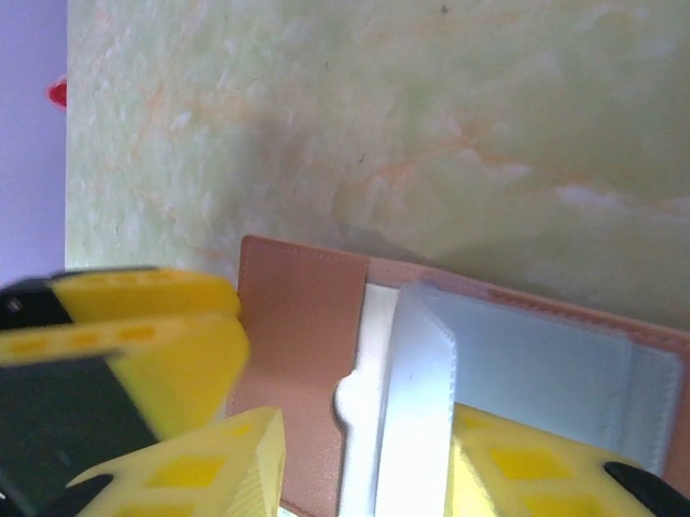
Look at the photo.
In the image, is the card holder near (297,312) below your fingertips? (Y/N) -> N
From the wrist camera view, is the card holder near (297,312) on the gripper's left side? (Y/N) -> Y
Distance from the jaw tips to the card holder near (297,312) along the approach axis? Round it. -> 0.07 m
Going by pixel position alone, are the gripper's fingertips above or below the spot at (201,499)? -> above
